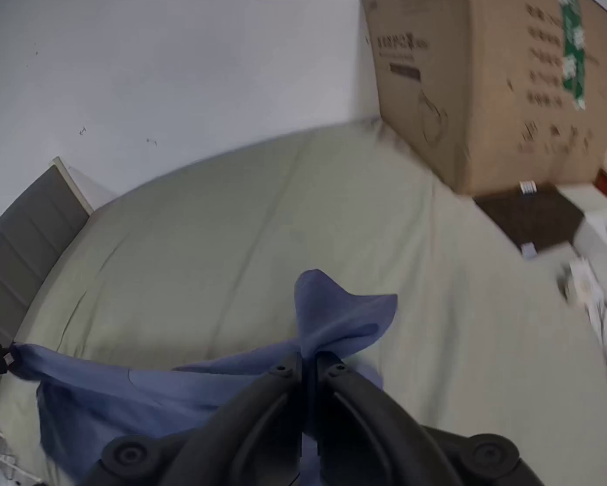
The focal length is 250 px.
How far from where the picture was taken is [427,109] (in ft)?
1.524

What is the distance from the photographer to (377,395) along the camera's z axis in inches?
2.71

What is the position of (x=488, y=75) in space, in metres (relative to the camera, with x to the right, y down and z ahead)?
(0.289, -0.268, 0.260)

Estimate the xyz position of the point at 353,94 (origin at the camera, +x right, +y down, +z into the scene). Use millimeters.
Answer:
(185, -560, 815)

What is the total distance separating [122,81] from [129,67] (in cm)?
6.7

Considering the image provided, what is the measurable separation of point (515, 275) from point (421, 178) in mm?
287

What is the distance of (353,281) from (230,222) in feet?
1.016

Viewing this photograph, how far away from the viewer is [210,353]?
0.985ft

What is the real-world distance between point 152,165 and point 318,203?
0.885m

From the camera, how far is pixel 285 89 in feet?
2.628

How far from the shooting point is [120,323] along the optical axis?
1.247 ft

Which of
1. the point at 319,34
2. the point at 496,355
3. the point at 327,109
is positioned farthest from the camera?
the point at 327,109

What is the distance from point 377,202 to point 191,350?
15.96 inches

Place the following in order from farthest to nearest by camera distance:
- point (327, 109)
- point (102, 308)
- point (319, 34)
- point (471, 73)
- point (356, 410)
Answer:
point (327, 109) > point (319, 34) > point (102, 308) > point (471, 73) > point (356, 410)

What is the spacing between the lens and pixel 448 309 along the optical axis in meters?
0.269

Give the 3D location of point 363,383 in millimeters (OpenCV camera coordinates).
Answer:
(21, 49, 76)

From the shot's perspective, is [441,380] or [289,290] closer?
[441,380]

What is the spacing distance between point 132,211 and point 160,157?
30.2cm

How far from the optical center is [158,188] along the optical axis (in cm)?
85.1

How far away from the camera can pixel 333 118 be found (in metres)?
0.881

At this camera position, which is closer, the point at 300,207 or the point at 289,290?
the point at 289,290

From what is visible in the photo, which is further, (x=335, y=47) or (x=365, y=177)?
(x=335, y=47)

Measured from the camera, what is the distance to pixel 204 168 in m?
0.840
